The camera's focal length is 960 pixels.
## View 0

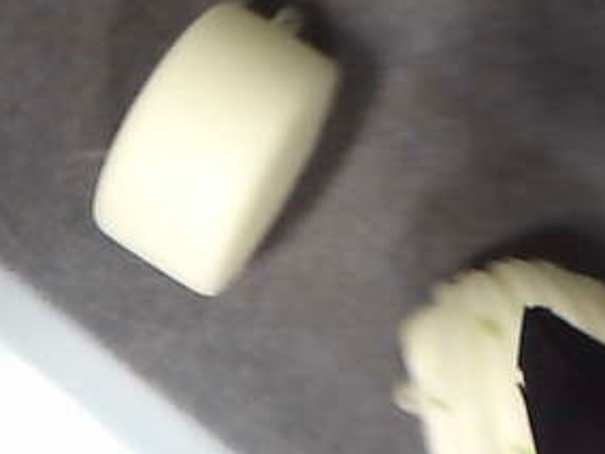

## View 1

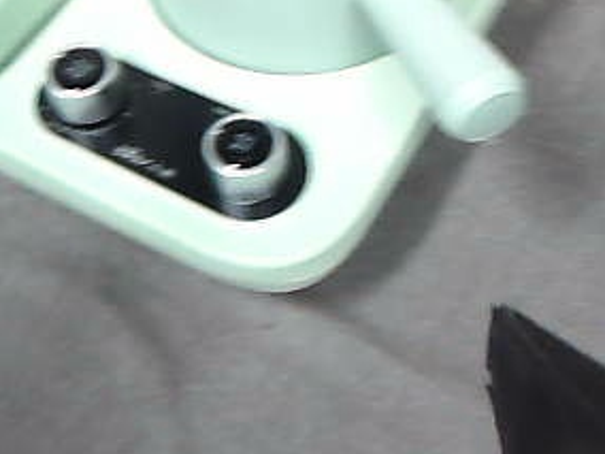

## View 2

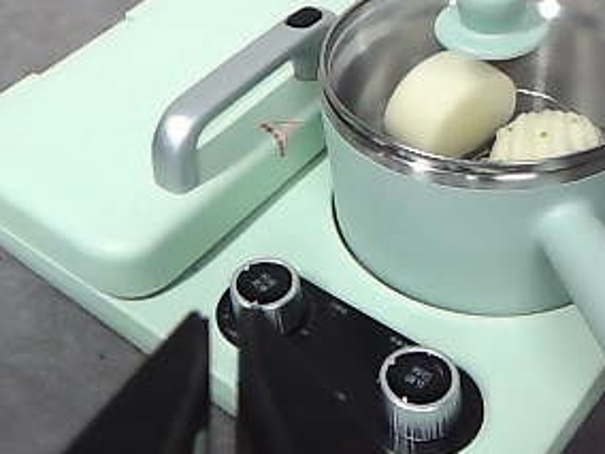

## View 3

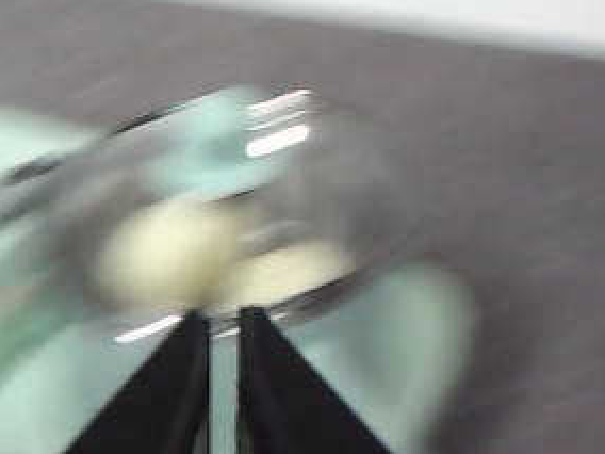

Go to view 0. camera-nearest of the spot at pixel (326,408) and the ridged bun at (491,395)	The ridged bun at (491,395).
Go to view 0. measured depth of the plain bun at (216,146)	198mm.
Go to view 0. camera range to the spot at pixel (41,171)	254mm.
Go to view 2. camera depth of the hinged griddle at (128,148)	508mm.
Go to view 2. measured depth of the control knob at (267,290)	449mm.
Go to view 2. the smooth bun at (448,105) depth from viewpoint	458mm.
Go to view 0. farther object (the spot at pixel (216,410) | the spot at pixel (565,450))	The spot at pixel (216,410).
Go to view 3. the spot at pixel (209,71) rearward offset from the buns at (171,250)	386mm.
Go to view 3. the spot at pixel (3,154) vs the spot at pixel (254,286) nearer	The spot at pixel (254,286).
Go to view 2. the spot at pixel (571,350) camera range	436mm.
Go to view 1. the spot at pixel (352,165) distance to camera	399mm.
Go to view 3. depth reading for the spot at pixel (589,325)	546mm.
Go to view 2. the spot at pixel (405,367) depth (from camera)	417mm.
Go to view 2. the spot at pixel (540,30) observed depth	414mm.
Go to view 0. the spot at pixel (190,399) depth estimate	257mm.
